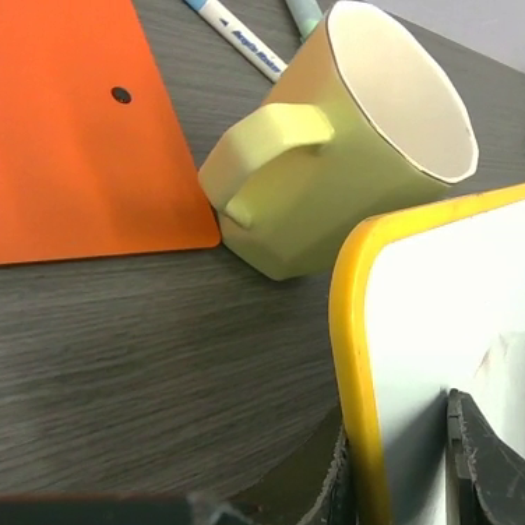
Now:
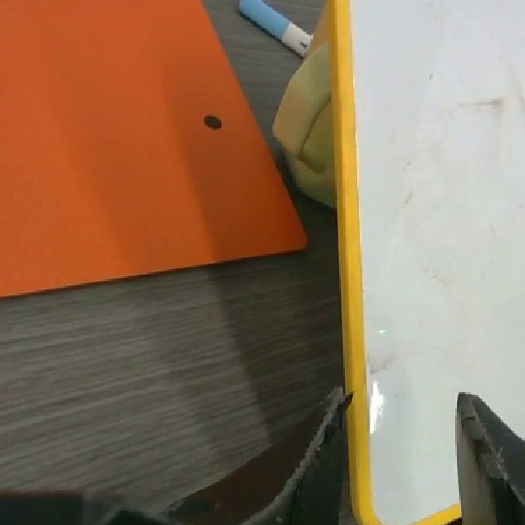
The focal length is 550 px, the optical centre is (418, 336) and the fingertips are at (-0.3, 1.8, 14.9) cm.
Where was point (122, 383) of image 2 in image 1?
[1, 385]
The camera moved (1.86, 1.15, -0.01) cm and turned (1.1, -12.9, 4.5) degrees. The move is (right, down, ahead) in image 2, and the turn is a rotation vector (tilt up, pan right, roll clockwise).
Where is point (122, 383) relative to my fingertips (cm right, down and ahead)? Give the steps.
Same point in image 1: (1, 385)
Lens distortion: small
Without the rotation = (1, 385) rotated by (-1.1, 12.9, -4.5) degrees = (174, 413)
Shift in x = 174 − 122 = 52 px
Pixels from centre = 174 − 418 = -244 px
Depth = (focal length × move right − pixels from centre × move ahead) ÷ shift = (550 × 1.86 − (-244) × (-0.01)) ÷ 52 = (1023 − 2.44) ÷ 52 = 1020.56 ÷ 52 = 19.6 cm
Right of the camera ≈ -10.7 cm
Down from the camera ≈ 1.7 cm
From the fingertips = (right, down, depth) − fingertips = (-10.7, 1.7, 19.6) − (-0.3, 1.8, 14.9) = (-10.4, -0.1, 4.7) cm
Would closing now pinch that exact spot? no
